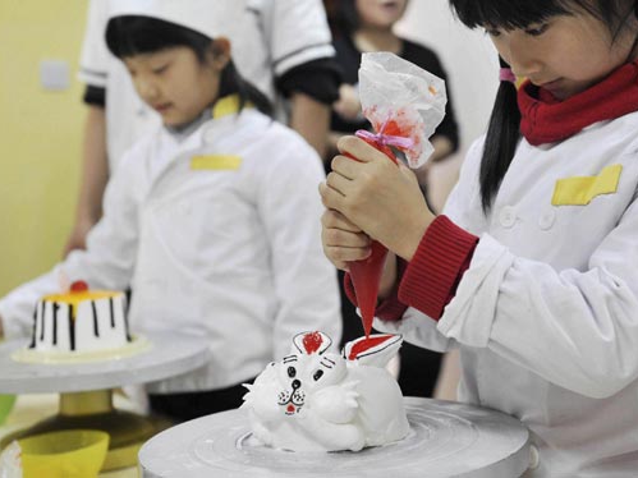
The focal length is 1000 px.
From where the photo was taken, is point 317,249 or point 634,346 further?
point 317,249

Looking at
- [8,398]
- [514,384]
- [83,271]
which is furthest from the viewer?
[83,271]

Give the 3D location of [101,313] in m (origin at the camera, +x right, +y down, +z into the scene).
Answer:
(-0.31, 0.11, 1.42)

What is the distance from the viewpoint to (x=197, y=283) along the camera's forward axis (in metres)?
1.53

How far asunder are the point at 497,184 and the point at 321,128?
1003 millimetres

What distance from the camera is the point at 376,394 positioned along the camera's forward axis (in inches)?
33.9

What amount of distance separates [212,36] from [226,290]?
1.38 feet

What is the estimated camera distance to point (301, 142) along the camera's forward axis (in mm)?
1592

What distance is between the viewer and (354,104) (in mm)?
2192

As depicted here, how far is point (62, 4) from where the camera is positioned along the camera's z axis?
302cm

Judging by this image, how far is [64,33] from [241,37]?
1462 mm

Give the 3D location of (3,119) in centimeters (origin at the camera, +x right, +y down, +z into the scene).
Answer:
(-98, -37, 309)

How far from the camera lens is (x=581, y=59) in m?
0.86

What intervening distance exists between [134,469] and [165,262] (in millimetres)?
459

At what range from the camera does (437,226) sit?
32.1 inches

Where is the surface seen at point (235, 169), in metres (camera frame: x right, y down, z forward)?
(-0.13, -0.11, 1.55)

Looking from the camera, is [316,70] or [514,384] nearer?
[514,384]

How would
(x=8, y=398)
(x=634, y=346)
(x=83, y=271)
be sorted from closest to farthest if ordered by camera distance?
(x=634, y=346) < (x=8, y=398) < (x=83, y=271)

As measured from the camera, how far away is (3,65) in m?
3.06

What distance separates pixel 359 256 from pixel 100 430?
0.60m

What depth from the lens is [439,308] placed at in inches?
31.9

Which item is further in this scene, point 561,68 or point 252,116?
point 252,116

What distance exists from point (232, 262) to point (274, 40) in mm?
564
